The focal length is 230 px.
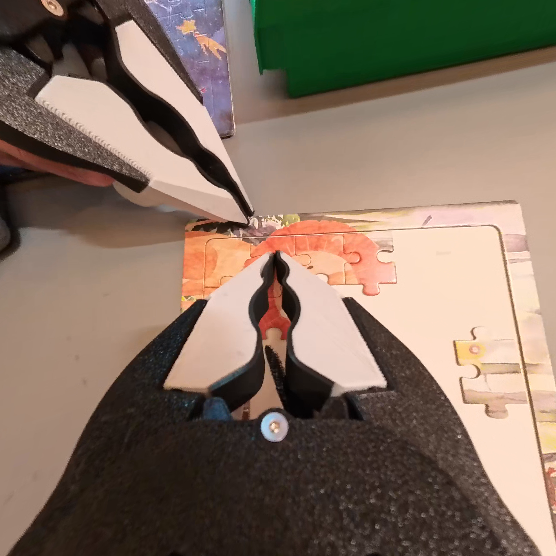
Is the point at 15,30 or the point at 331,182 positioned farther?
the point at 331,182

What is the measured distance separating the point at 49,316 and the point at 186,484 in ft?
0.634

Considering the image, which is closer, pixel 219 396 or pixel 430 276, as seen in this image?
pixel 219 396

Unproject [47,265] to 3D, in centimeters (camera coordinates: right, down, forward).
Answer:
(-17.3, -1.0, 17.5)

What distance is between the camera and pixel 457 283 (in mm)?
141

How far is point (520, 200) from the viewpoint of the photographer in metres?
0.146

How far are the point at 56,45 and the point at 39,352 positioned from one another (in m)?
0.180

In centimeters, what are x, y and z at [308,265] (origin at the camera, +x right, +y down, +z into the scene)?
(2.0, -0.8, 15.4)

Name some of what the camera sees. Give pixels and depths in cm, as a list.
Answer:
- jigsaw puzzle board (445, 289): 14.1 cm
- green bin (391, 41): 14.3 cm

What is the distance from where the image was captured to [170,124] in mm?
123

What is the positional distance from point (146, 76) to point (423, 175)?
16.6 cm

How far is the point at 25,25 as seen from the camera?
0.076m

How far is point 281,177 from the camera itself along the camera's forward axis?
6.58 inches

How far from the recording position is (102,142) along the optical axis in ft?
0.305

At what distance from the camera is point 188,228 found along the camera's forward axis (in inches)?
6.61

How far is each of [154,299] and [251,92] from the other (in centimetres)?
17.3

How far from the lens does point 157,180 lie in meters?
0.108
